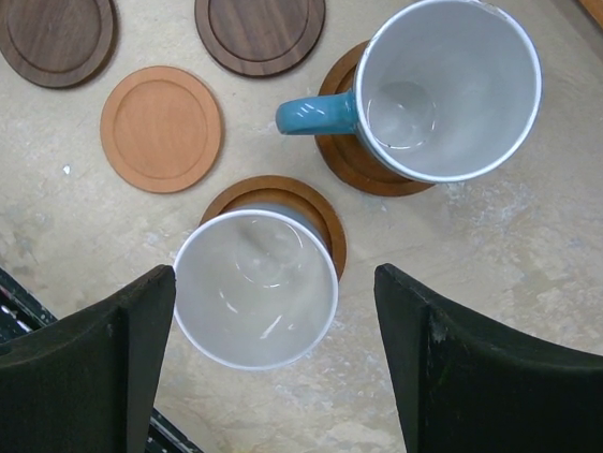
Prompt: What is the separation between the fingertips and the brown coaster at (x=260, y=12) in centimetres?
Response: The gap is 21 cm.

